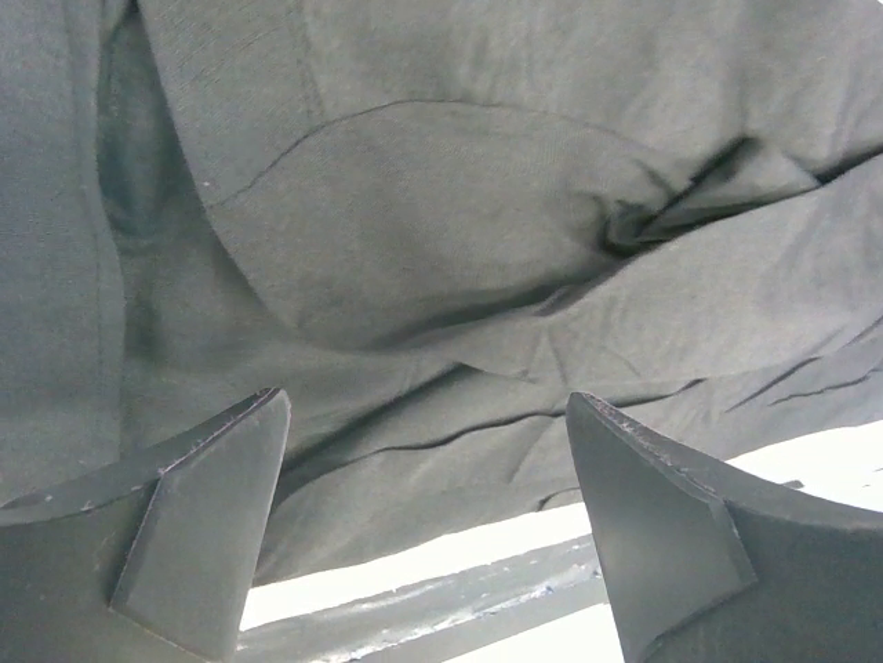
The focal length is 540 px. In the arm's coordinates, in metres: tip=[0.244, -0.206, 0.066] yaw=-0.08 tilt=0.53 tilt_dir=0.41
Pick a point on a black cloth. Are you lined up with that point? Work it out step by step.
Black cloth: pixel (436, 217)
Spot straight below the gripper: (361, 314)
Offset right in the image: about 0.027 m
Offset up in the image: about 0.031 m
Image right, in the arm's axes = (cos(yaw), sin(yaw)) = (cos(-0.08), sin(-0.08)) = (0.997, -0.080)
Image up, in the arm's axes = (-sin(yaw), cos(yaw)) = (0.080, 0.997)
Move = offset right * image right + offset up * image up = 0.027 * (0.997, -0.080) + 0.031 * (0.080, 0.997) = (0.029, 0.029) m
Goal = tip + move = (0.244, -0.206) + (0.029, 0.029) = (0.273, -0.177) m
Length of the move = sqrt(0.029^2 + 0.029^2) = 0.041 m
Lined up (within 0.02 m)? 0.041 >= 0.02, so no
